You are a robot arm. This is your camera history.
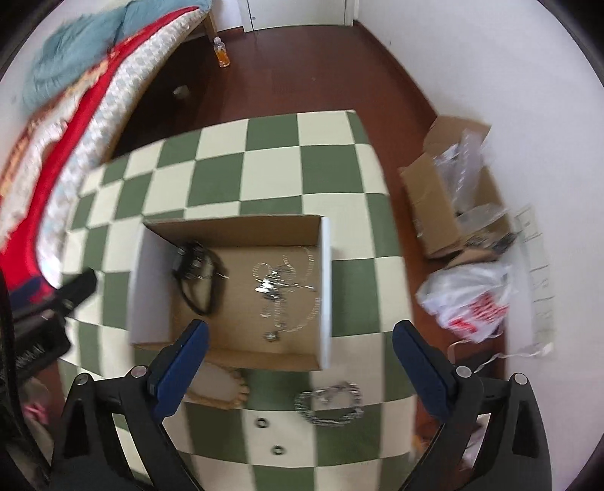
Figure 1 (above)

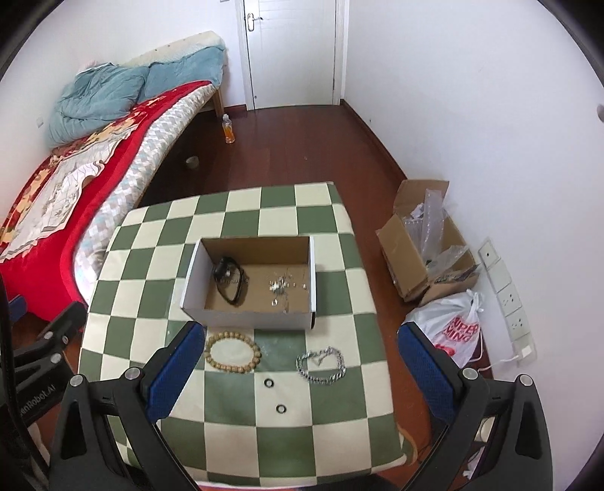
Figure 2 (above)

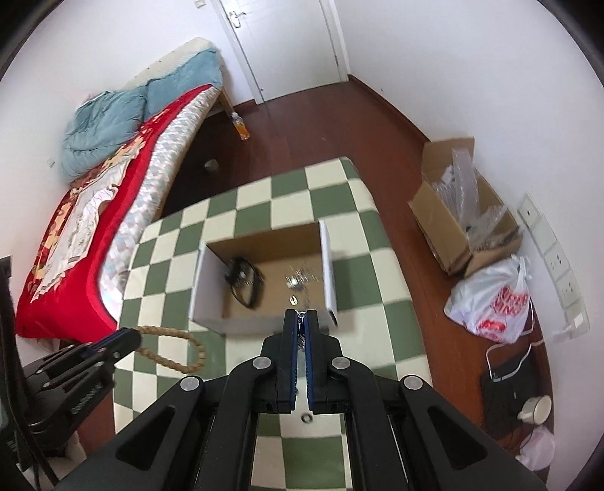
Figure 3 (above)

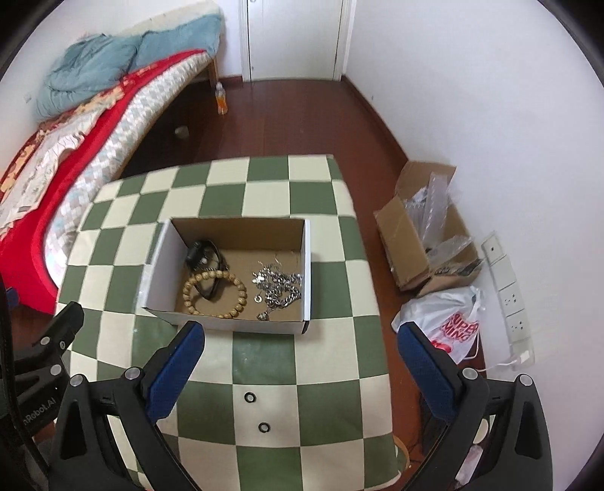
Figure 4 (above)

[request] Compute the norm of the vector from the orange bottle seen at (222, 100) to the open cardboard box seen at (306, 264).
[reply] 1.602 m
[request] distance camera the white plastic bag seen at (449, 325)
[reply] 0.547 m
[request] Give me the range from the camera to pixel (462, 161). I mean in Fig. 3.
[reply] 0.627 m
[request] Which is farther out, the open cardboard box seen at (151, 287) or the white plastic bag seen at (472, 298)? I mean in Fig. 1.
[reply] The white plastic bag
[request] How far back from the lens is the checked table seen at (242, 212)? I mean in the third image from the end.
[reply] 0.481 m
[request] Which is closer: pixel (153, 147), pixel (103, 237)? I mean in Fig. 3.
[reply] Pixel (103, 237)
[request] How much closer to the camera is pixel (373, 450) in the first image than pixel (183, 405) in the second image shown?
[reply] 0.074 m
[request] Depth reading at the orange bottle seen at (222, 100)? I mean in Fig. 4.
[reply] 1.282 m
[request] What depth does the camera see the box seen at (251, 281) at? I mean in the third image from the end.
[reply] 0.384 m
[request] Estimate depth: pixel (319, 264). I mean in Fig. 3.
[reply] 0.346 m
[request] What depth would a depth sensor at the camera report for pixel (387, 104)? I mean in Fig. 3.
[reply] 1.289 m
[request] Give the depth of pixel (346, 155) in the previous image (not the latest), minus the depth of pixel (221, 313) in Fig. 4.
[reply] 0.881 m
